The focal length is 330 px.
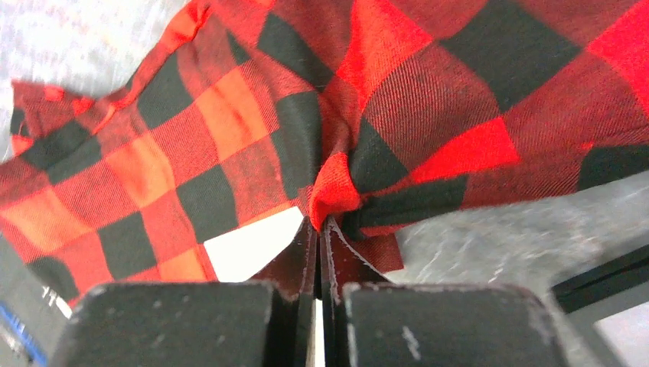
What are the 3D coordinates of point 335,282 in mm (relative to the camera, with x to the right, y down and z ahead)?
(3, 23, 76)

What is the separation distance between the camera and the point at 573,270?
13.6 cm

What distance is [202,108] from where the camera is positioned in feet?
0.606

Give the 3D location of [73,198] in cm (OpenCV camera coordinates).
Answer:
(-16.8, 0.9, 22.1)

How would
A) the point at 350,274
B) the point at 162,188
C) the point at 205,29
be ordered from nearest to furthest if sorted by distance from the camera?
the point at 350,274
the point at 205,29
the point at 162,188

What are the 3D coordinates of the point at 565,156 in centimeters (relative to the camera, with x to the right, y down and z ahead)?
(9.0, -1.0, 12.2)

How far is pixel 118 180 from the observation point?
211 millimetres

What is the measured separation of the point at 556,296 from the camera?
0.457 feet

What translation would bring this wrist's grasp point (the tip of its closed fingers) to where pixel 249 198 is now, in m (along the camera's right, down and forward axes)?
(-0.039, -0.009, 0.034)

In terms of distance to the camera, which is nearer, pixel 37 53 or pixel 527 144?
pixel 527 144

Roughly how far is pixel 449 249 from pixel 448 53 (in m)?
0.085

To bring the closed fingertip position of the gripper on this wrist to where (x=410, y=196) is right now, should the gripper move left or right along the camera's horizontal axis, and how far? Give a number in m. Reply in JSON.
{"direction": "right", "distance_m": 0.037}

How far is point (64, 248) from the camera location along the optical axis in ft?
0.758

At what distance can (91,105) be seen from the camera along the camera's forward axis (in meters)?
0.220

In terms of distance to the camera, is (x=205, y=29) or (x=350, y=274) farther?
(x=205, y=29)

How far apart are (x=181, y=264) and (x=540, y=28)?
0.713ft

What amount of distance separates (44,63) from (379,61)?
25.6 cm

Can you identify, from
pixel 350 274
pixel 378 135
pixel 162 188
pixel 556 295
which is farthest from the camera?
pixel 162 188

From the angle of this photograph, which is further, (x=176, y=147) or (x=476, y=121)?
(x=176, y=147)

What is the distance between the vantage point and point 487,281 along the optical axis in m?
0.149

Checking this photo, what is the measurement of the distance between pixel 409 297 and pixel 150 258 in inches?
8.57

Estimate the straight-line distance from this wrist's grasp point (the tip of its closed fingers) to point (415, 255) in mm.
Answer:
50

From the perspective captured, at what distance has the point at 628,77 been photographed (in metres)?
0.111

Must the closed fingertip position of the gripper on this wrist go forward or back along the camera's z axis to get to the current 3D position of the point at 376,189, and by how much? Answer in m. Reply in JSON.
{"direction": "back", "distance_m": 0.021}

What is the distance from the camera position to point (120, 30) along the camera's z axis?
0.690 ft

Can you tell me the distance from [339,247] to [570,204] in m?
0.102

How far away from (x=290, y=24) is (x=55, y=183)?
0.656 feet
